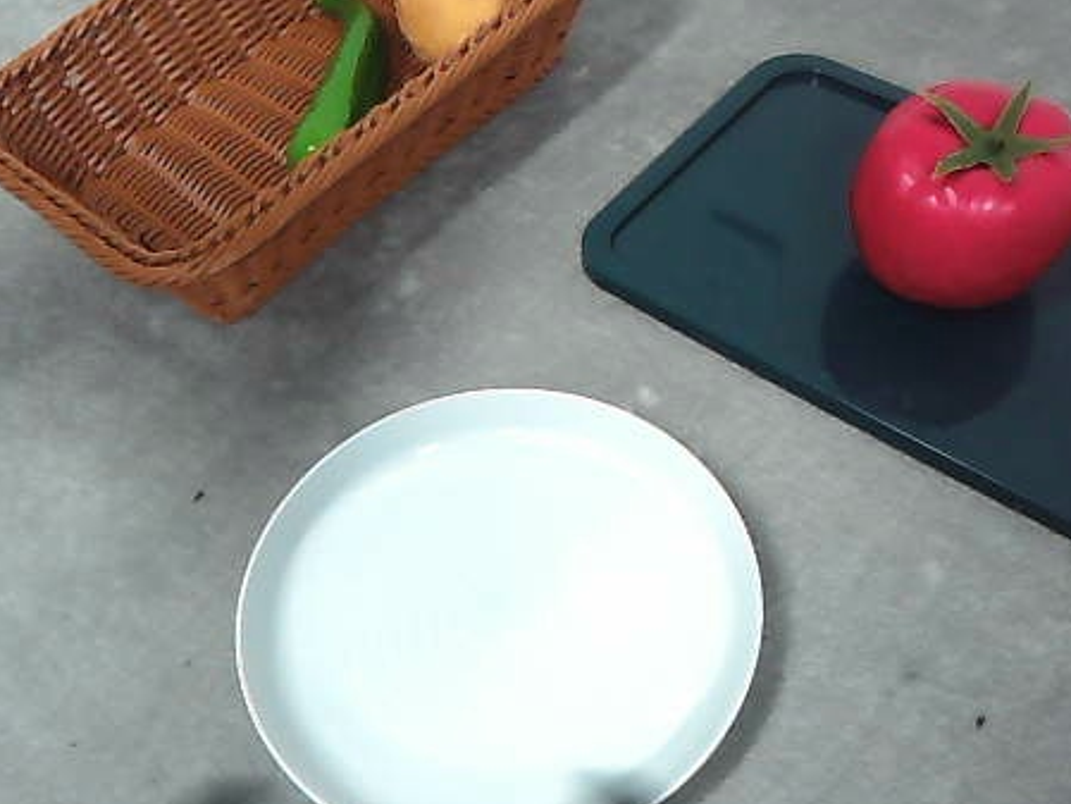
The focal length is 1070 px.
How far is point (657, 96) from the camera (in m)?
0.522
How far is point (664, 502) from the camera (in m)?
0.400
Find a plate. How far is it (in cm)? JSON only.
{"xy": [499, 616], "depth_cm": 39.2}
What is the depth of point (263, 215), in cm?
43.6
